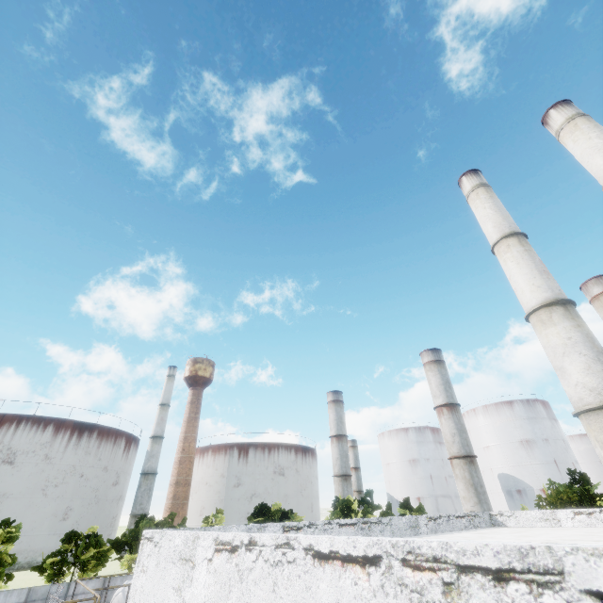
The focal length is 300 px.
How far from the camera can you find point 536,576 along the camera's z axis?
75.4 inches

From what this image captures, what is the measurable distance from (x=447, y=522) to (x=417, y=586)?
15.8 m

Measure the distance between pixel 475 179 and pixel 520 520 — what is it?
81.5ft

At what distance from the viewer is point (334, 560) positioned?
3082 mm

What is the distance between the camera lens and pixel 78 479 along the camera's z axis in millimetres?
77562

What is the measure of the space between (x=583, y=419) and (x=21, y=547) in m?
102

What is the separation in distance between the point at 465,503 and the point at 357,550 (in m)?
75.7

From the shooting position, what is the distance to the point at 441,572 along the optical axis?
2.32 metres

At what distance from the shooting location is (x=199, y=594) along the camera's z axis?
15.6 ft

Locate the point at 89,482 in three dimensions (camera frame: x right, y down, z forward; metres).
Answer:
(-56.15, 47.94, 79.69)

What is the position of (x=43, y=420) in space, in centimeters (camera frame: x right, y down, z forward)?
(-6602, 3054, 7725)

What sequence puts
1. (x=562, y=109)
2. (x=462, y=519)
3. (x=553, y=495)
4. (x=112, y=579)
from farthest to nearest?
(x=112, y=579), (x=562, y=109), (x=553, y=495), (x=462, y=519)

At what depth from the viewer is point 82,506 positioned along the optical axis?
76.9 metres

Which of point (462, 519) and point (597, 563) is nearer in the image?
point (597, 563)

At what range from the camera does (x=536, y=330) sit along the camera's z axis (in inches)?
752

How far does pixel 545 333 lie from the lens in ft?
60.4

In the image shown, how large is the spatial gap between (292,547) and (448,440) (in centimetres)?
7612

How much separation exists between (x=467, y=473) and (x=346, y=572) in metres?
75.2

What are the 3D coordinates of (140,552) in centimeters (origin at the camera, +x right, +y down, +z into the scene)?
(-384, 600, 720)

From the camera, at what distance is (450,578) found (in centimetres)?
226

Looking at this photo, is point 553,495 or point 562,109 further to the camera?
point 562,109

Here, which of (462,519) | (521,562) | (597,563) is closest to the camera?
(597,563)

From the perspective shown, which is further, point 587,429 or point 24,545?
point 24,545
